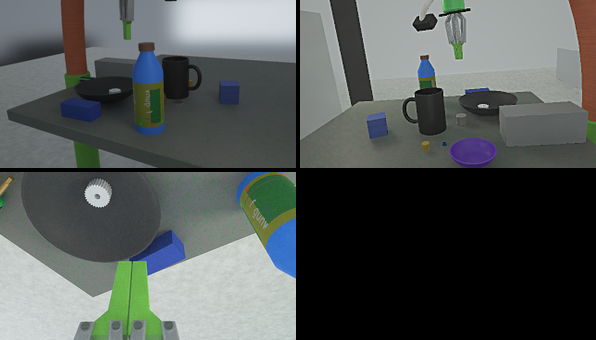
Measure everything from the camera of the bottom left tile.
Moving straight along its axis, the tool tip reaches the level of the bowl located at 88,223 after 6.4 inches.
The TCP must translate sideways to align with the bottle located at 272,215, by 5.3 inches to the right.
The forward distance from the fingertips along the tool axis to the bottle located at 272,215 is 2.9 inches.
